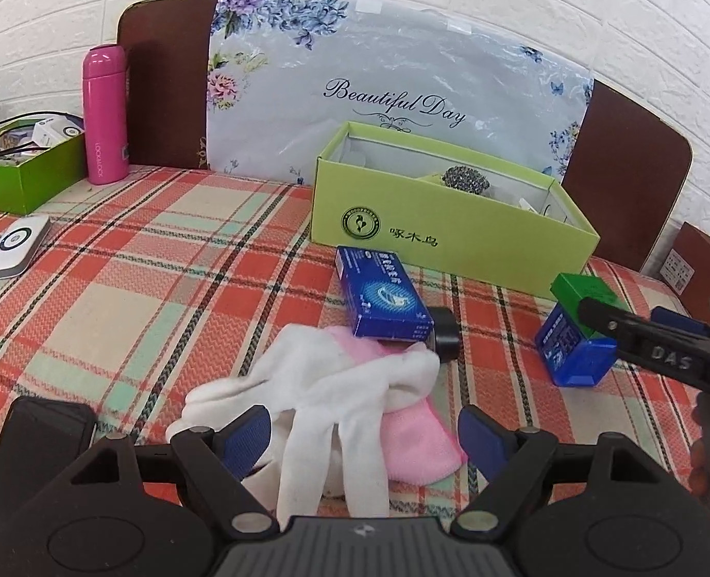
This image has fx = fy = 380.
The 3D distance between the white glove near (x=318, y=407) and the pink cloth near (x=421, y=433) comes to 64 millimeters.
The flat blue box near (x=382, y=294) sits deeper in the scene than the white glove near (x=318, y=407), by 89 millimeters.
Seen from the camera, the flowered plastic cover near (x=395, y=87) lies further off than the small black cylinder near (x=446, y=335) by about 150 millimeters.
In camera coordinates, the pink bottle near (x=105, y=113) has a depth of 392 millimeters.
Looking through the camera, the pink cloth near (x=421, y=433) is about 211 millimeters away.
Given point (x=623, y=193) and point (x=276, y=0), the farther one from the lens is point (x=623, y=193).
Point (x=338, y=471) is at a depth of 185 millimeters.
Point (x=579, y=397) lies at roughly 275 millimeters from the camera.
